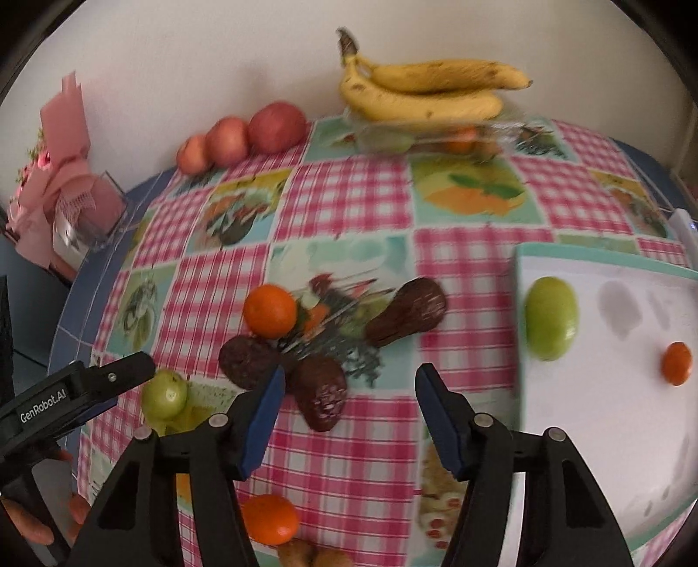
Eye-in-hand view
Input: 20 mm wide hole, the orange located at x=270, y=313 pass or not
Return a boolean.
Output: false
